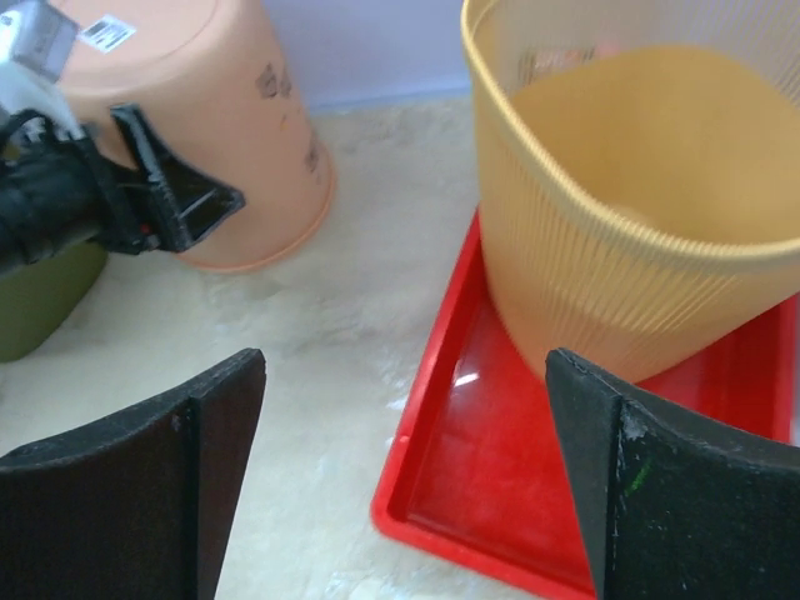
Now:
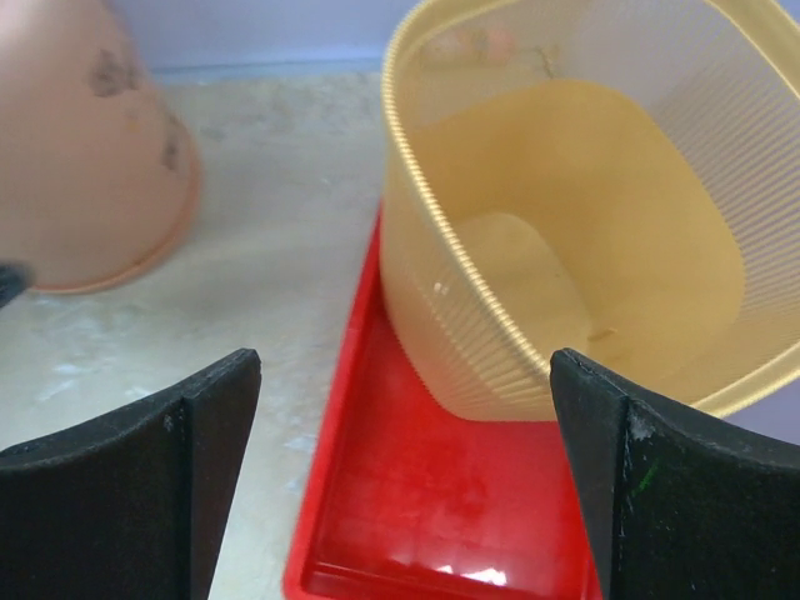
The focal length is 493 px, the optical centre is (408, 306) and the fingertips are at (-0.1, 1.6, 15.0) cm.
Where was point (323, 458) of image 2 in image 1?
[410, 417]
